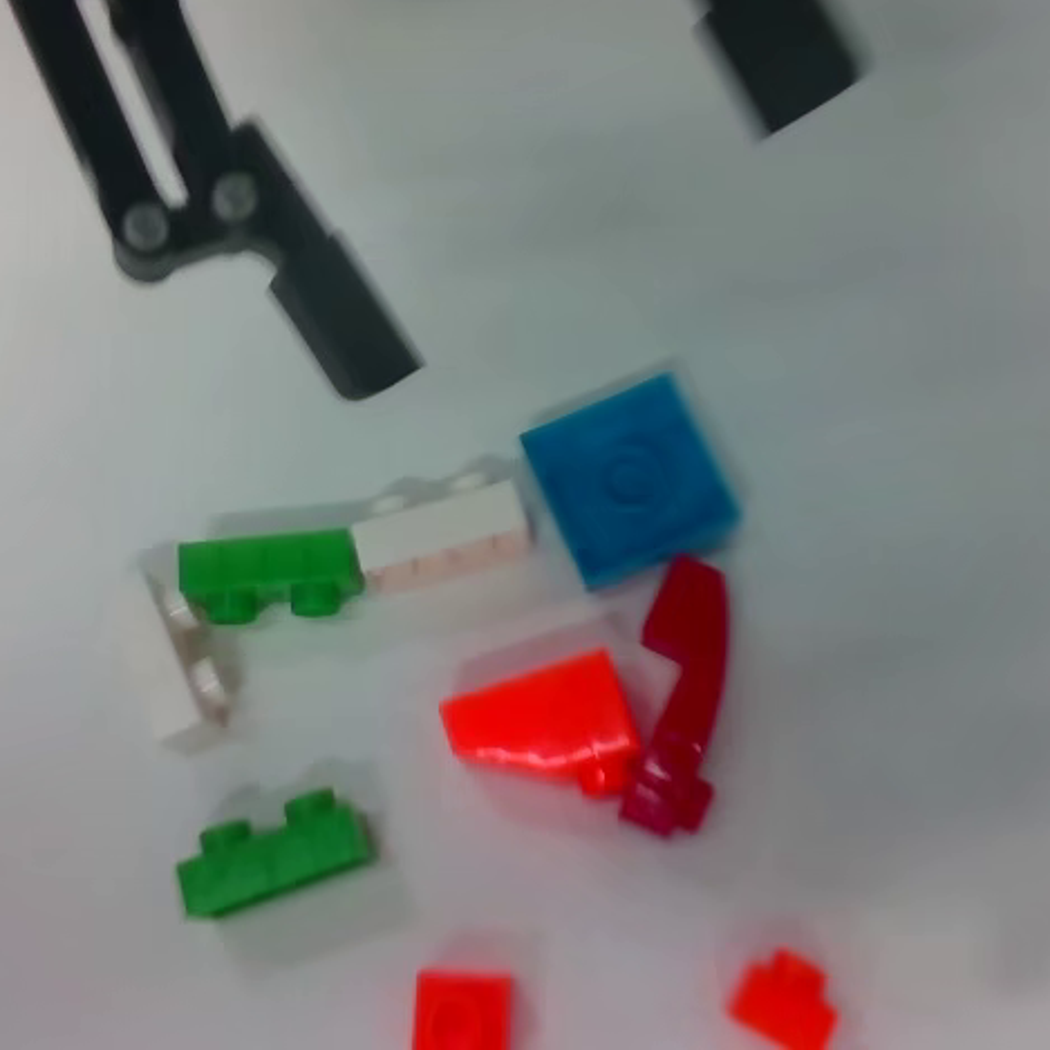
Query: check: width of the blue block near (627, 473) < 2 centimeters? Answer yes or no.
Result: No.
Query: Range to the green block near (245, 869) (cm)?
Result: The green block near (245, 869) lies at roughly 23.4 centimeters from the camera.
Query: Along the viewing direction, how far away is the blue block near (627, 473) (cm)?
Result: The camera is separated from the blue block near (627, 473) by 25.5 centimeters.
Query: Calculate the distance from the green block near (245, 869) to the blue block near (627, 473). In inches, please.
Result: Going straight from the green block near (245, 869) to the blue block near (627, 473) covers 3.9 inches.
